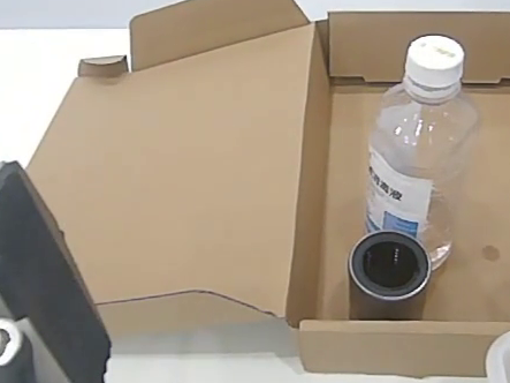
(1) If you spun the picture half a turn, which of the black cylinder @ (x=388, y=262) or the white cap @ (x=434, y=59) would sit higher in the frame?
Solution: the black cylinder
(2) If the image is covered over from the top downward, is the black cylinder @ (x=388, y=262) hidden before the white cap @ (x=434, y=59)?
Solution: no
